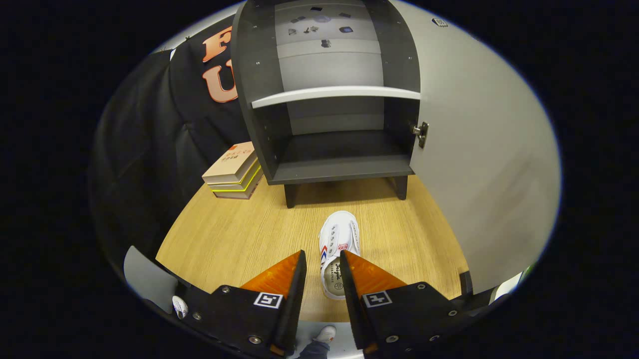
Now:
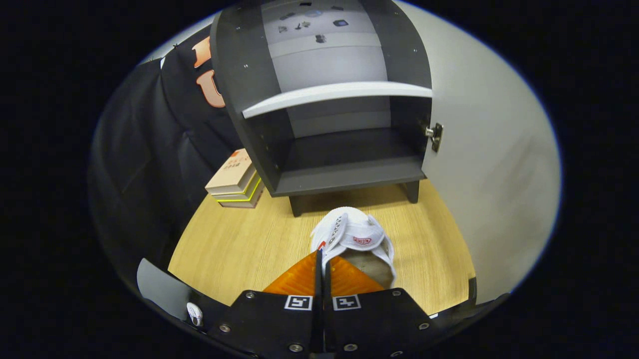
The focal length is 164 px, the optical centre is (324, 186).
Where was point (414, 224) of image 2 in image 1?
[402, 218]
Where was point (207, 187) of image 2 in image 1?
[204, 176]
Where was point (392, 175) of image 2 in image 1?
[382, 169]
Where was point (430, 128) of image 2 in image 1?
[417, 127]
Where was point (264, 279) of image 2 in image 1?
[254, 268]
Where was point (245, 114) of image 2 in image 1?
[254, 105]
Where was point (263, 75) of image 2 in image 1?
[271, 73]
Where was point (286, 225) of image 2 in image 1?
[279, 215]
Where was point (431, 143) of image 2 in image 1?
[418, 141]
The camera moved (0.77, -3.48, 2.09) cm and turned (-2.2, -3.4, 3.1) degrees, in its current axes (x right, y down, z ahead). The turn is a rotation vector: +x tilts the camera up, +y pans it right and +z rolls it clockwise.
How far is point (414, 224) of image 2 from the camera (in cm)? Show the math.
In image 1: (402, 218)
Lens distortion: too large to triangulate
Depth ~ 30.2 cm
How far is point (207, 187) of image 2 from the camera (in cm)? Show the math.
In image 1: (204, 176)
Lens distortion: too large to triangulate
Depth ~ 40.2 cm
